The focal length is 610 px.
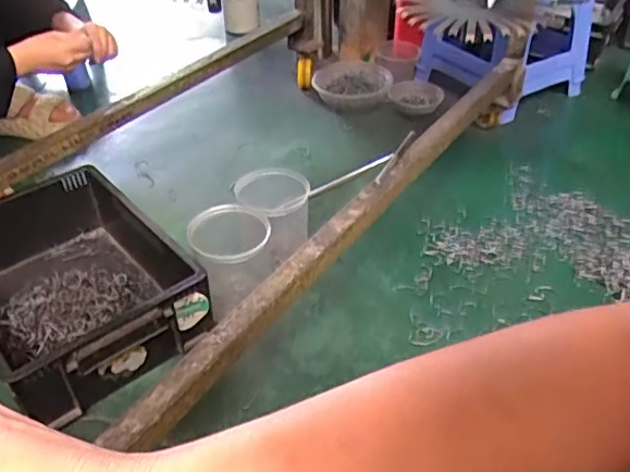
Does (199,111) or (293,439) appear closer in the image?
(293,439)

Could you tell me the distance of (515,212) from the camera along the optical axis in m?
1.019

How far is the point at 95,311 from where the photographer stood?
2.550 feet

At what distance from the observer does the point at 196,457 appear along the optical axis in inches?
8.03

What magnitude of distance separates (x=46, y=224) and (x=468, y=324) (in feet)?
2.129

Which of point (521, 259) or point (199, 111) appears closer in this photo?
point (521, 259)

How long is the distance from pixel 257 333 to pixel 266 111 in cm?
75.1

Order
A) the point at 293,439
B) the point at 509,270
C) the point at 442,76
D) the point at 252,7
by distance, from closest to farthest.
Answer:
the point at 293,439 → the point at 509,270 → the point at 442,76 → the point at 252,7

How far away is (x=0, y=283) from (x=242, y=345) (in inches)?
18.42

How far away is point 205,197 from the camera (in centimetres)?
111.7

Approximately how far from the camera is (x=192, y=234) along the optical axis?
0.829m

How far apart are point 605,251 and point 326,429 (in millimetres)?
842

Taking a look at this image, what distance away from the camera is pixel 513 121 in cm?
126.1

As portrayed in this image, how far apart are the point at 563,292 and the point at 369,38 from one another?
0.791m

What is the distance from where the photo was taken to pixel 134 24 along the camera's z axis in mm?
1620

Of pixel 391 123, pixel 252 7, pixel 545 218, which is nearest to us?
pixel 545 218

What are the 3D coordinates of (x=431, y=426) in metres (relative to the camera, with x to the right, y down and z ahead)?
(0.041, 0.068, 0.216)

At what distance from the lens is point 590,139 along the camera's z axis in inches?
48.05

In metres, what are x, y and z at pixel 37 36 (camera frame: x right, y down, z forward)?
(-0.446, -0.321, 0.979)

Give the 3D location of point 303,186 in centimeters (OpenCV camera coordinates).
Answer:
(-1.7, -7.2, 88.4)

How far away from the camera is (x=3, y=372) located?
640mm

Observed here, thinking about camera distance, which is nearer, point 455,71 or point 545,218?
point 545,218

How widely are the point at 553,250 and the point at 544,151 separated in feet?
1.009
